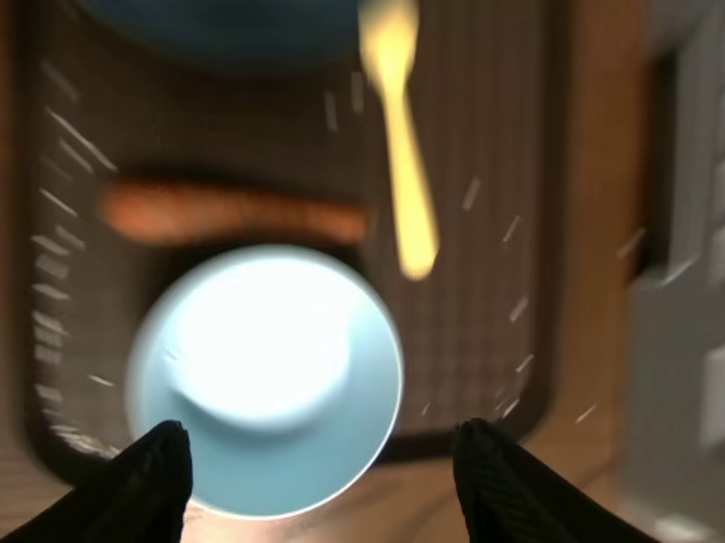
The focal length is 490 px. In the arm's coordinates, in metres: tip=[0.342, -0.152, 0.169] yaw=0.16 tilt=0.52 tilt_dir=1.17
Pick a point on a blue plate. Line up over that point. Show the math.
Blue plate: pixel (269, 472)
Spot straight below the gripper: (222, 332)
Gap right in the image ≈ 0.022 m
Gap up in the image ≈ -0.070 m
Image right, in the arm's axes = (cos(yaw), sin(yaw)) = (cos(0.16), sin(0.16)) = (0.987, 0.159)
Image up, in the arm's axes = (-sin(yaw), cos(yaw)) = (-0.159, 0.987)
Move = gap right × image right + gap up × image up = 0.022 × (0.987, 0.159) + (-0.070) × (-0.159, 0.987) = (0.033, -0.066) m
Target = tip + move = (0.342, -0.152) + (0.033, -0.066) = (0.375, -0.218) m
Length of the move = √(0.033² + (-0.066)²) = 0.074 m
Lined up before the move (within 0.02 m)? 0.074 ≥ 0.02, so no
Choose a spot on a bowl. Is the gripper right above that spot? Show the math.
Bowl: pixel (265, 364)
Spot straight below the gripper: (222, 332)
Gap right in the image ≈ 0.022 m
Gap up in the image ≈ -0.018 m
Image right, in the arm's axes = (cos(yaw), sin(yaw)) = (cos(0.16), sin(0.16)) = (0.987, 0.159)
Image up, in the arm's axes = (-sin(yaw), cos(yaw)) = (-0.159, 0.987)
Move = gap right × image right + gap up × image up = 0.022 × (0.987, 0.159) + (-0.018) × (-0.159, 0.987) = (0.025, -0.014) m
Target = tip + move = (0.342, -0.152) + (0.025, -0.014) = (0.367, -0.166) m
Length of the move = √(0.025² + (-0.014)²) = 0.029 m
Lined up (within 0.02 m)? 0.029 ≥ 0.02, so no
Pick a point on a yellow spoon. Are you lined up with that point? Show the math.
Yellow spoon: pixel (382, 27)
Spot straight below the gripper: (222, 332)
Gap right in the image ≈ 0.082 m
Gap up in the image ≈ 0.162 m
Image right, in the arm's axes = (cos(yaw), sin(yaw)) = (cos(0.16), sin(0.16)) = (0.987, 0.159)
Image up, in the arm's axes = (-sin(yaw), cos(yaw)) = (-0.159, 0.987)
Move = gap right × image right + gap up × image up = 0.082 × (0.987, 0.159) + 0.162 × (-0.159, 0.987) = (0.055, 0.173) m
Target = tip + move = (0.342, -0.152) + (0.055, 0.173) = (0.397, 0.021) m
Length of the move = √(0.055² + 0.173²) = 0.182 m
Lined up (within 0.02 m)? 0.182 ≥ 0.02, so no
